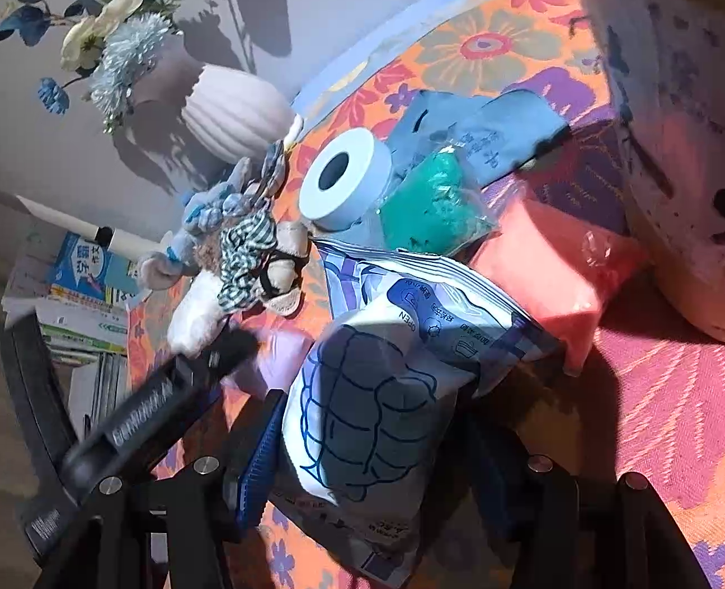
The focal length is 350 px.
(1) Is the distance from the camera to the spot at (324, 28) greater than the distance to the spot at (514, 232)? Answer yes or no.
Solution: Yes
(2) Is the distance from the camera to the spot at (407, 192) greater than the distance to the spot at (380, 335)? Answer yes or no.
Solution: Yes
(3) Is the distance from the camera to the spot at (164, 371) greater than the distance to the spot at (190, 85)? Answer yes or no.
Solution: No
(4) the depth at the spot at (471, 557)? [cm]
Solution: 9.9
